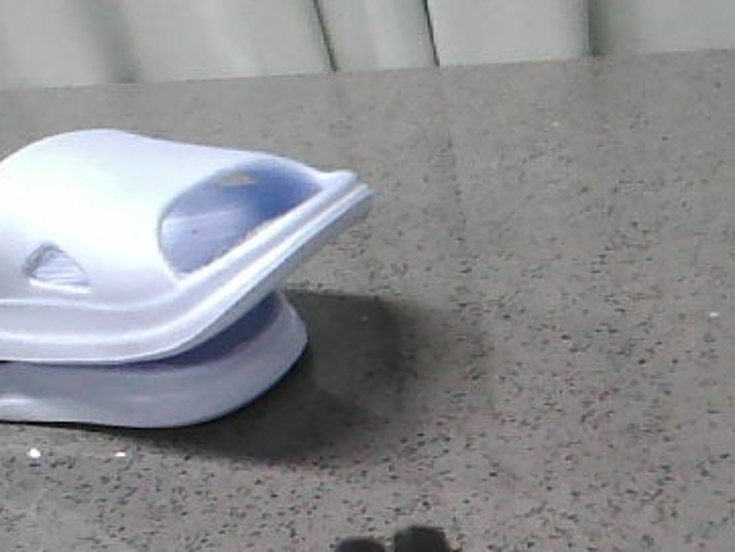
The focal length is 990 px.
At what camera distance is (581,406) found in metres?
0.32

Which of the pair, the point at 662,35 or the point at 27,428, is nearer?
the point at 27,428

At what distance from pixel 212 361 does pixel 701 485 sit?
0.542ft

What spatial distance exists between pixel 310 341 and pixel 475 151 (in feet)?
0.55

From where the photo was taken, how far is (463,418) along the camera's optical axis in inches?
13.00

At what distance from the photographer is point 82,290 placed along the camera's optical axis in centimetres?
31.3

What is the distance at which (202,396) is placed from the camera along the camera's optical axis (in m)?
0.35

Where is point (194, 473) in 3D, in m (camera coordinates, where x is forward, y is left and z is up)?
(0.336, 0.059, -0.067)

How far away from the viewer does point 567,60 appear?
593 mm

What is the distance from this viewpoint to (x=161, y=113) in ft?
2.20

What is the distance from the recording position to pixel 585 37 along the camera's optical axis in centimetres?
58.8

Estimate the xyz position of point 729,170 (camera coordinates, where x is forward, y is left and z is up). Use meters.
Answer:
(0.437, -0.159, 0.046)

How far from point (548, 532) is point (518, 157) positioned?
25.4 cm

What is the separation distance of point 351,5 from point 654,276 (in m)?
0.33

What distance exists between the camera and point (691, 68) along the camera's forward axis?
1.775 feet

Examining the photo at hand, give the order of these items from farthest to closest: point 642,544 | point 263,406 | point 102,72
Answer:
1. point 102,72
2. point 263,406
3. point 642,544

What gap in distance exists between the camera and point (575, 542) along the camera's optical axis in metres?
0.27

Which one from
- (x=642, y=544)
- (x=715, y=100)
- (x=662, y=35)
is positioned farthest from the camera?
(x=662, y=35)

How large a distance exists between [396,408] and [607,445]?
0.08m

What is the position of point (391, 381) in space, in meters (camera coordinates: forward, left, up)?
(0.356, -0.009, -0.038)

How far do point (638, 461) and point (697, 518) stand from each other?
28mm

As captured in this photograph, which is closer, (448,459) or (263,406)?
(448,459)

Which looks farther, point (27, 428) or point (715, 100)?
point (715, 100)
